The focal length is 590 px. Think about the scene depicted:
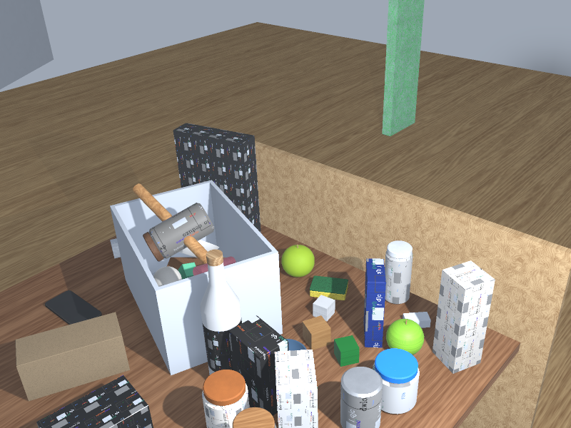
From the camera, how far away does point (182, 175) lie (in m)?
1.63

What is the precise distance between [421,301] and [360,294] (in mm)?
146

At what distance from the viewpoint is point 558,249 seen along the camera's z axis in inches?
54.23

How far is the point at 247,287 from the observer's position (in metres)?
1.22

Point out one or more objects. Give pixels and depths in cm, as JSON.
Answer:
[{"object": "bottle", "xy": [218, 314], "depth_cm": 110.3}, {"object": "box", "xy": [71, 356], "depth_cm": 117.6}, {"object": "can", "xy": [360, 398], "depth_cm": 102.8}, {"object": "block", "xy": [316, 332], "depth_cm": 126.3}]

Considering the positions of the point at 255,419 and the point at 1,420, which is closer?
the point at 255,419

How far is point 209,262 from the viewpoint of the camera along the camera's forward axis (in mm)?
1073

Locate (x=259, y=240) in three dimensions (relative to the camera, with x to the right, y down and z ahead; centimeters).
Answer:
(-5.6, 5.6, 127.8)

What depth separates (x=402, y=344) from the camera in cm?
121.7

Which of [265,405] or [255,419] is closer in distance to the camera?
[255,419]

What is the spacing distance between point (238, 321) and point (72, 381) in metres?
0.38

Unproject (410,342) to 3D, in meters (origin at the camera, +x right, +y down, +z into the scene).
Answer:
(0.256, 0.262, 1.215)

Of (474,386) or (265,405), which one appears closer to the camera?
(265,405)

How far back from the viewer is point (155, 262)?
1535mm

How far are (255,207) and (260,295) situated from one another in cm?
40.5

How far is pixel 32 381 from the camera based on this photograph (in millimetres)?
1168

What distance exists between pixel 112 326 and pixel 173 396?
0.631 ft

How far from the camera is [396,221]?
1679 millimetres
